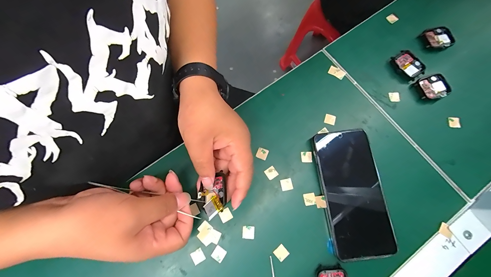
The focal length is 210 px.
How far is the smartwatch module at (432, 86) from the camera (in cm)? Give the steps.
Endpoints: (421, 98), (447, 81)
True size ~ 4.7 cm
Size in pixels = sqrt((447 - 421)**2 + (98 - 81)**2) = 31 px
Distance = focal length * true size / size in pixels = 210 * 4.7 / 31 = 31.8 cm
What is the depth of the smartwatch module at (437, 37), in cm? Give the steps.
Endpoints: (419, 36), (453, 36)
True size ~ 5.5 cm
Size in pixels = 453 - 419 = 34 px
Distance = focal length * true size / size in pixels = 210 * 5.5 / 34 = 34.0 cm
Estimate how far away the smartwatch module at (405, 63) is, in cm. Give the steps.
Endpoints: (391, 57), (414, 79)
True size ~ 5.1 cm
Size in pixels = sqrt((414 - 391)**2 + (79 - 57)**2) = 32 px
Distance = focal length * true size / size in pixels = 210 * 5.1 / 32 = 33.5 cm
